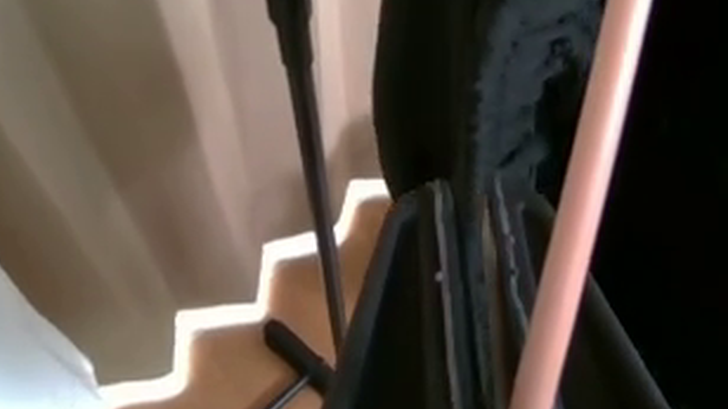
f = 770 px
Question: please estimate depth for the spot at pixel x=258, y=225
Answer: 135.8 cm

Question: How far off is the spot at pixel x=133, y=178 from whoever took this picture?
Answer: 104.3 cm

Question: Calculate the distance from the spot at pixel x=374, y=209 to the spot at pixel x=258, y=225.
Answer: 22.8 cm

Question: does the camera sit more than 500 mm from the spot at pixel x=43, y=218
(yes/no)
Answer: yes

